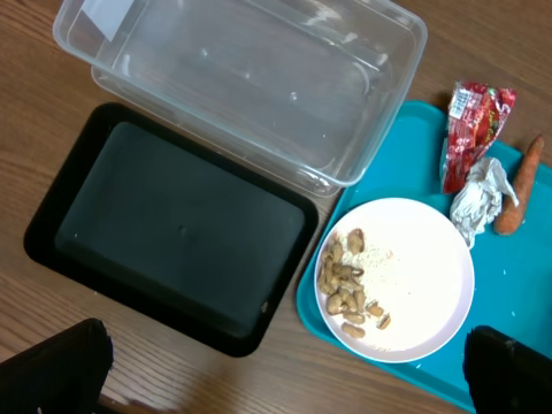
- Would it be wrong to say the red snack wrapper is in the right half of the picture?
- no
- Sweeping sideways from the photo's centre, which direction gets you to the red snack wrapper before you hit the edge, right or left?
- right
